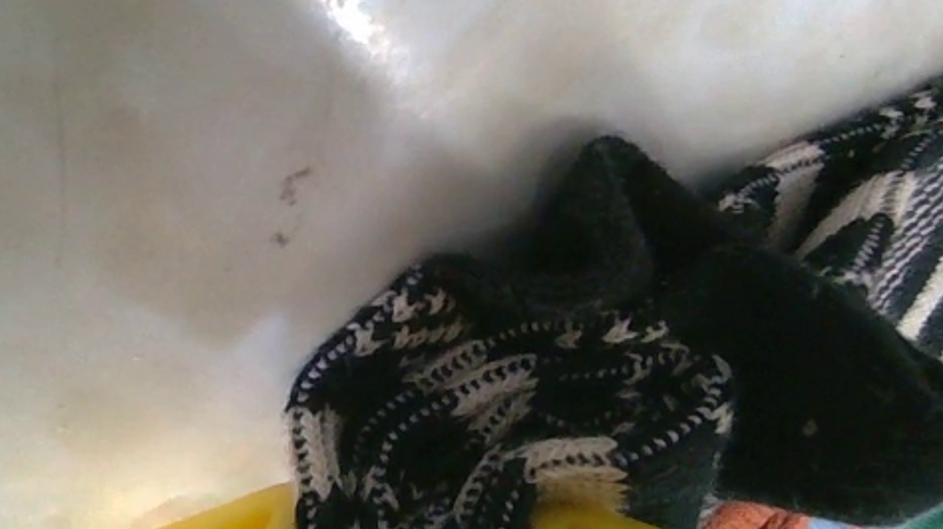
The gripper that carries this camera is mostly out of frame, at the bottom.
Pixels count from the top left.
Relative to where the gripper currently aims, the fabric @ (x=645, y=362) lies 2.3 cm to the right and 2.5 cm up.
